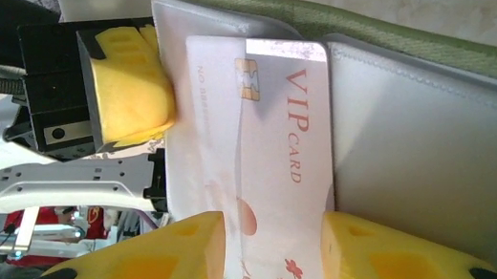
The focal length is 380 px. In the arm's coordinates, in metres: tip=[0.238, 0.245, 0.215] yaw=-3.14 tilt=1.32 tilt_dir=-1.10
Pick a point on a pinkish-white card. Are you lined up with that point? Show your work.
Pinkish-white card: at (286, 133)
Spot straight below the gripper: (303, 234)
Offset right in the image: about 0.011 m, after correcting for the viewing angle (in raw pixels, the point is left of the landing spot)
Offset up in the image: about 0.022 m
Image right, in the arm's axes = (cos(yaw), sin(yaw)) = (cos(-3.14), sin(-3.14)) = (-1.000, -0.002)
Image up, in the arm's axes = (-sin(yaw), cos(yaw)) = (0.002, -1.000)
Move = offset right * image right + offset up * image up = 0.011 * (-1.000, -0.002) + 0.022 * (0.002, -1.000) = (-0.011, -0.022) m
Target = tip + move = (0.238, 0.245) + (-0.011, -0.022) = (0.227, 0.223) m
Length of the move = sqrt((-0.011)^2 + (-0.022)^2) = 0.025 m
Lined up (within 0.02 m)? 0.025 >= 0.02, so no
